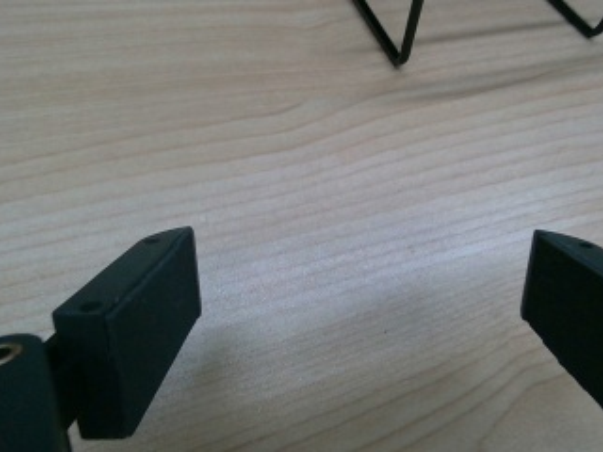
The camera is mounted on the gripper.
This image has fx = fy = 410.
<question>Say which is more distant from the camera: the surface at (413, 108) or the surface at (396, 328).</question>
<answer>The surface at (413, 108).</answer>
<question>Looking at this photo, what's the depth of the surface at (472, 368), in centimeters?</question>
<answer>11.2 cm.</answer>
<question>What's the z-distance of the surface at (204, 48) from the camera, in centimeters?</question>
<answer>17.8 cm.</answer>
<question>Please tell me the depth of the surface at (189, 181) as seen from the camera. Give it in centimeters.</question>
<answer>14.1 cm.</answer>
